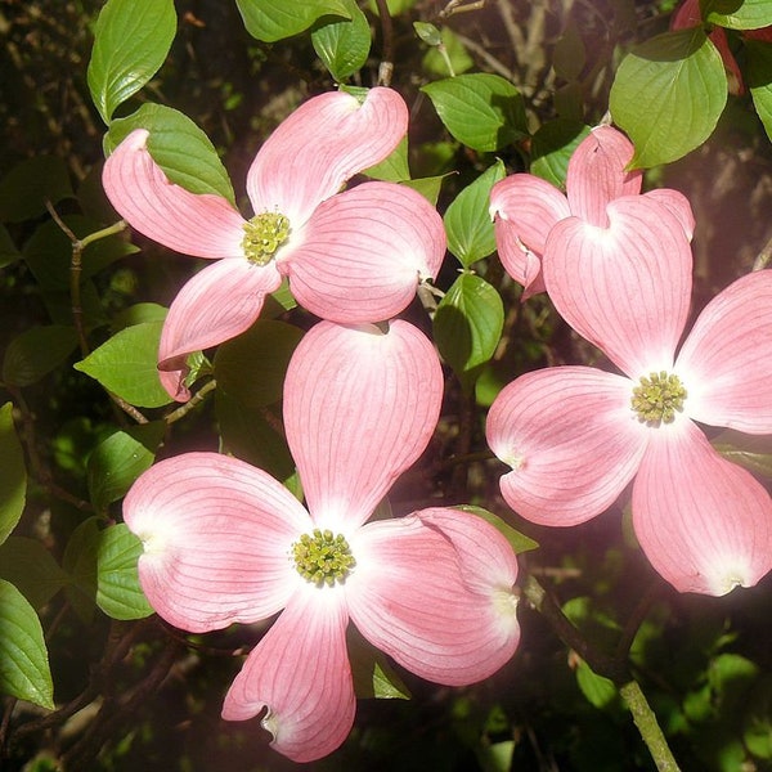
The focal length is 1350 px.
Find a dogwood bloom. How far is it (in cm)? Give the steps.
Location: (328, 544)
Edges: (305, 761), (348, 328)
Apparent size = √((348 − 305)² + (761 − 328)²) = 435 px
Actual size ≈ 8.7 cm
Depth = focal length × actual size / apparent size = 1350 × 8.7 / 435 = 27.0 cm
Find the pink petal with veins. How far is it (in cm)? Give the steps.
Location: (359, 413)
Edges: (326, 526), (393, 323)
Apparent size = √((393 − 326)² + (526 − 323)²) = 214 px
Actual size ≈ 4.3 cm
Depth = focal length × actual size / apparent size = 1350 × 4.3 / 214 = 27.1 cm
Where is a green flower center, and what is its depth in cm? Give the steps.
Location: (323, 557)
Edges: (292, 546), (351, 568)
Apparent size = √((351 − 292)² + (568 − 546)²) = 63 px
Actual size ≈ 1.3 cm
Depth = focal length × actual size / apparent size = 1350 × 1.3 / 63 = 27.9 cm
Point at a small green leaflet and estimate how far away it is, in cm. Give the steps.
Location: (669, 95)
Edges: (640, 167), (696, 27)
Apparent size = √((696 − 640)² + (167 − 27)²) = 151 px
Actual size ≈ 3.2 cm
Depth = focal length × actual size / apparent size = 1350 × 3.2 / 151 = 28.6 cm
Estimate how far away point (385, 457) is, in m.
0.272
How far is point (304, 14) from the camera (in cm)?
29.8
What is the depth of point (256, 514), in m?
0.278
